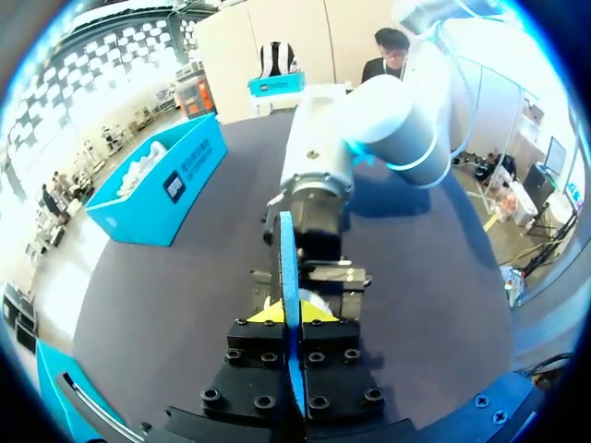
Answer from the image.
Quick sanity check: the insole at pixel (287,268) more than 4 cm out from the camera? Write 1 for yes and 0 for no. 1
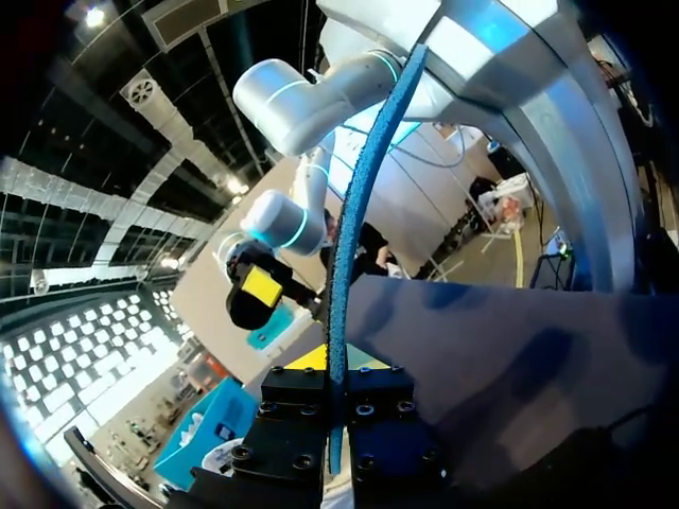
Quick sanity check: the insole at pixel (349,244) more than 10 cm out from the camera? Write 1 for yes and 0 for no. 0
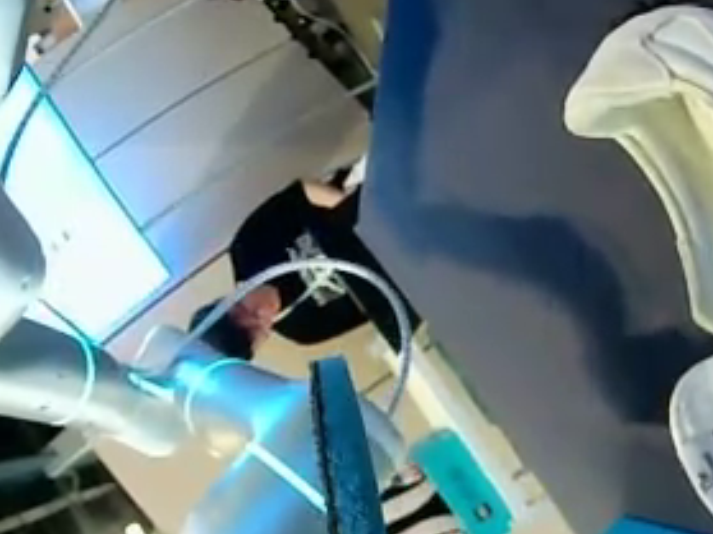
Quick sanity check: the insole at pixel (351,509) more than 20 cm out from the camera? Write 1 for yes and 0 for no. 0
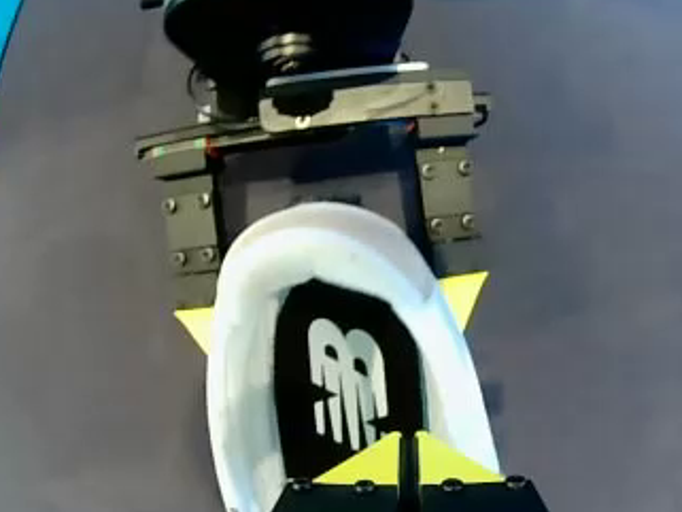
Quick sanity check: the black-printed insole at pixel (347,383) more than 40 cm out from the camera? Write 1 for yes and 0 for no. 0
